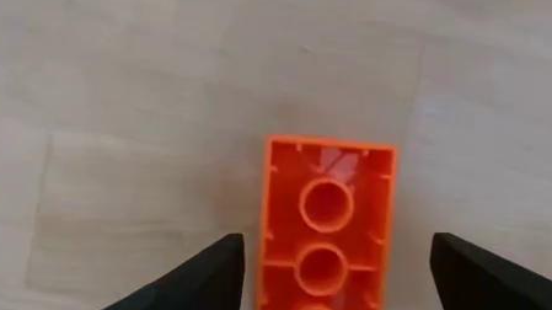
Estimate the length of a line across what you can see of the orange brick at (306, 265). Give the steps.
Actual size ≈ 2.9 cm
Opposite edges: (258, 262), (384, 271)
Size in pixels = √((384 − 258)² + (271 − 262)²) = 126 px
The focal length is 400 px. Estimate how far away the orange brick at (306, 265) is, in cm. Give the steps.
Depth = focal length × actual size ÷ size in pixels = 400 × 2.9 ÷ 126 = 9.2 cm
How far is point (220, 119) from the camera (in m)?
0.108
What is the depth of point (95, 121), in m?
0.105
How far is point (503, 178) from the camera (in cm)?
11.8
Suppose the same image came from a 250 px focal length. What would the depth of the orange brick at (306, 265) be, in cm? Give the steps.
Depth = focal length × actual size ÷ size in pixels = 250 × 2.9 ÷ 126 = 5.8 cm
